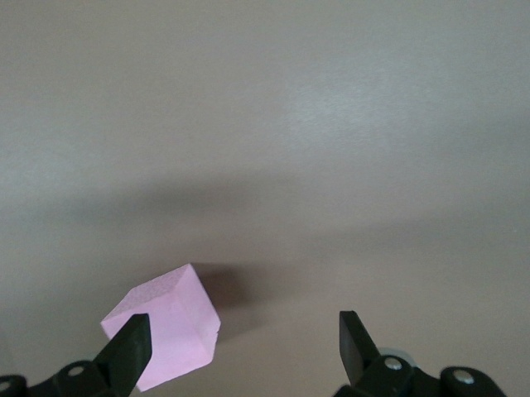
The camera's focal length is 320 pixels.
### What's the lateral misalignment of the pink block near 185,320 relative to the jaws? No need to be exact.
Best guess: 5cm to the left.

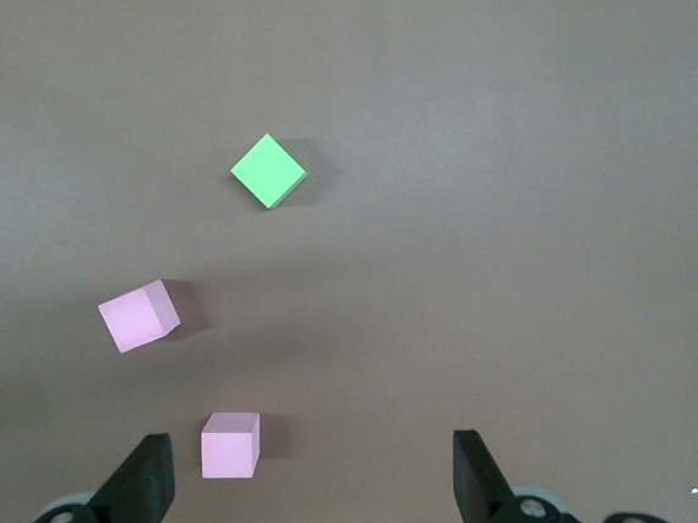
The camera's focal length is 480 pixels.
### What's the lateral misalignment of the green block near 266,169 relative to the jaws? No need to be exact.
Best guess: 8cm to the left.

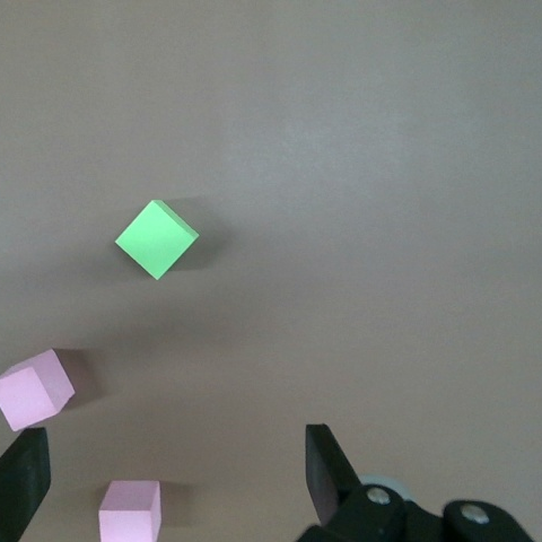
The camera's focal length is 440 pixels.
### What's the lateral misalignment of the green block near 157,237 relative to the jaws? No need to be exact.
Best guess: 4cm to the left.

